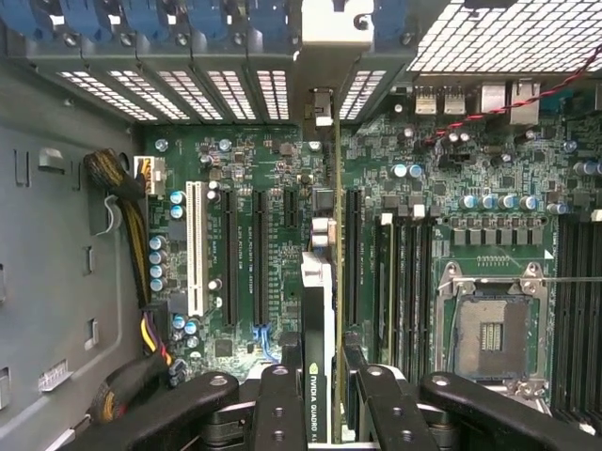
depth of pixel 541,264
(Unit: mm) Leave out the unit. 249
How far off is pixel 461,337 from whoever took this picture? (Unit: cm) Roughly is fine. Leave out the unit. 25
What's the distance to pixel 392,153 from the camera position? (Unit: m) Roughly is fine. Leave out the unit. 0.24
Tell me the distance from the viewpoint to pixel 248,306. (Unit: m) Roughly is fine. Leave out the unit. 0.25
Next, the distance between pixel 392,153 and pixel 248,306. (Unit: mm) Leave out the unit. 140
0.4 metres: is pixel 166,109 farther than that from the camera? No.
